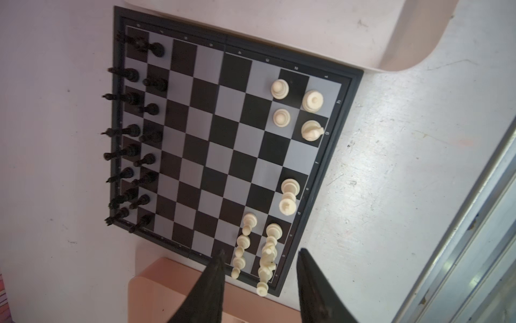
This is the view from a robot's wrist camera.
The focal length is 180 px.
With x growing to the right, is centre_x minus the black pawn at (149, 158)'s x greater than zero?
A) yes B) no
A

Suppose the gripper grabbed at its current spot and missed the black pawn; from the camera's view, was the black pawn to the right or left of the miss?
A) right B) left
B

